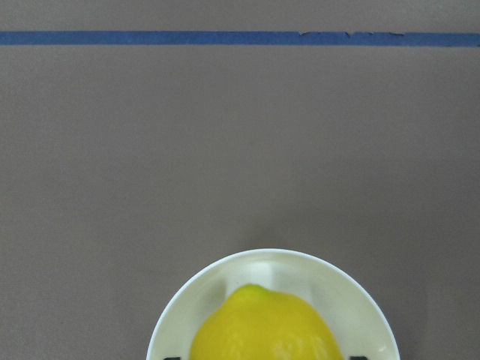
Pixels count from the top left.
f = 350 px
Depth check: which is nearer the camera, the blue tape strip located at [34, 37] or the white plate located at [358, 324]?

The white plate.

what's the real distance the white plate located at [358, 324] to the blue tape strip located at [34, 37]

I get 28 cm.

